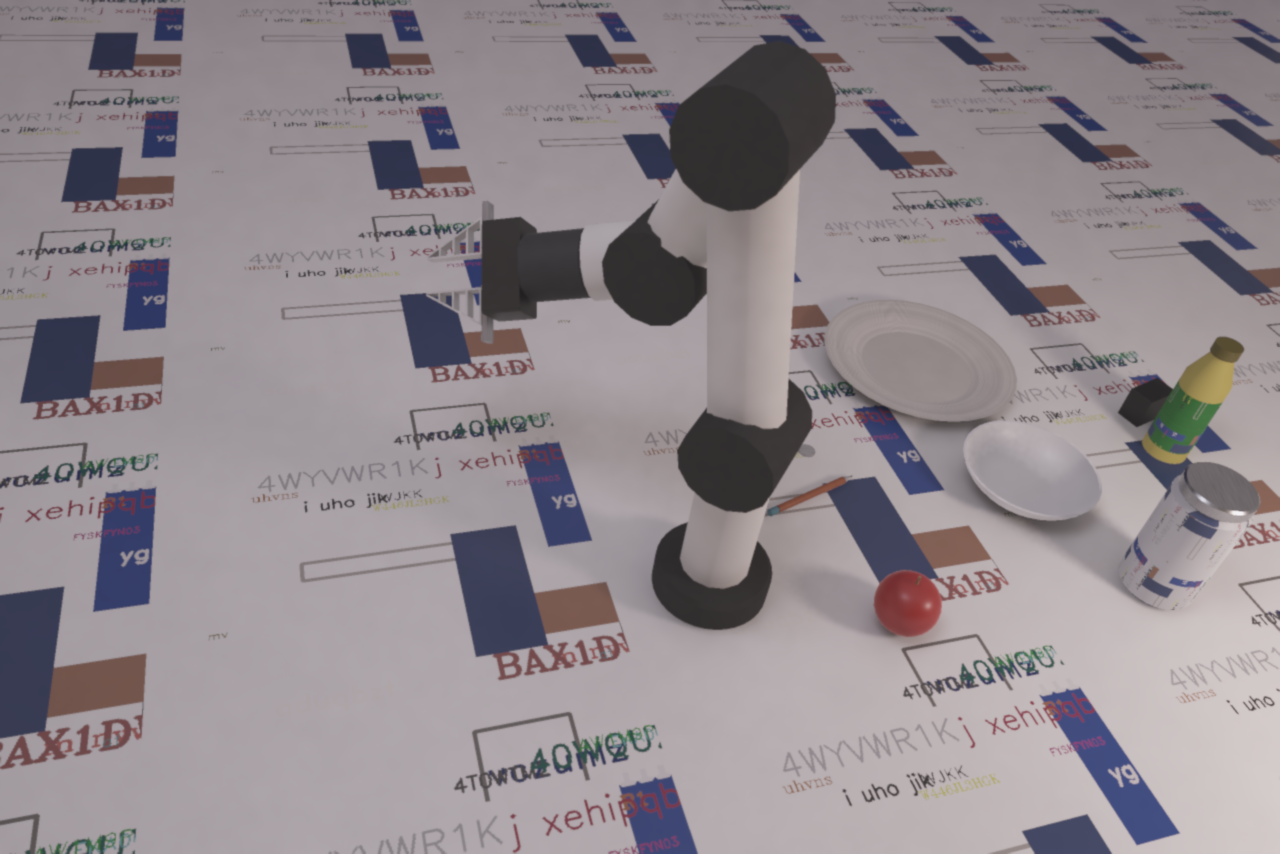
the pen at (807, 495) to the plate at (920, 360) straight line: 31.3 centimetres.
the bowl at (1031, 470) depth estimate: 115.1 centimetres.
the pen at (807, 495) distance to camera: 107.3 centimetres.
